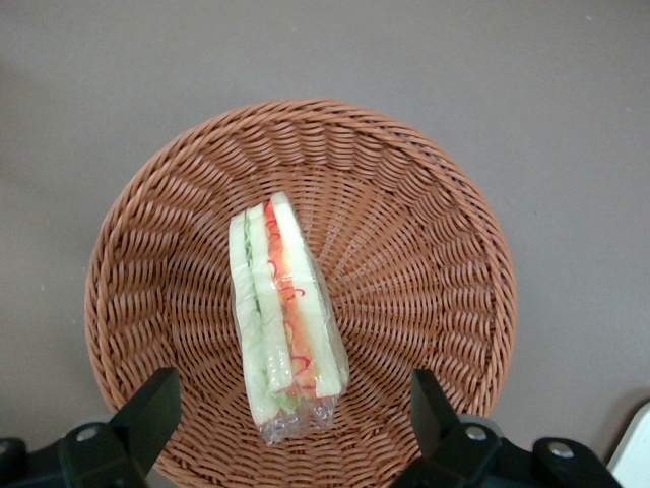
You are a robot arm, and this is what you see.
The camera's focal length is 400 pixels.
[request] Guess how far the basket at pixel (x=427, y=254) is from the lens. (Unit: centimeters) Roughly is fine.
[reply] roughly 31 centimeters
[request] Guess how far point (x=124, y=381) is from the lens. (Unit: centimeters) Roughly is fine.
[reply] roughly 27 centimeters
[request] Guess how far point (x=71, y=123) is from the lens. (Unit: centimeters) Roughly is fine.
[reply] roughly 30 centimeters
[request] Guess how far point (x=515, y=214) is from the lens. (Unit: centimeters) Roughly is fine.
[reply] roughly 32 centimeters
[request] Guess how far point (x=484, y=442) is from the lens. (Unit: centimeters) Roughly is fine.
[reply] roughly 10 centimeters
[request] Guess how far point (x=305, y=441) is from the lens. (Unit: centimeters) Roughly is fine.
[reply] roughly 31 centimeters
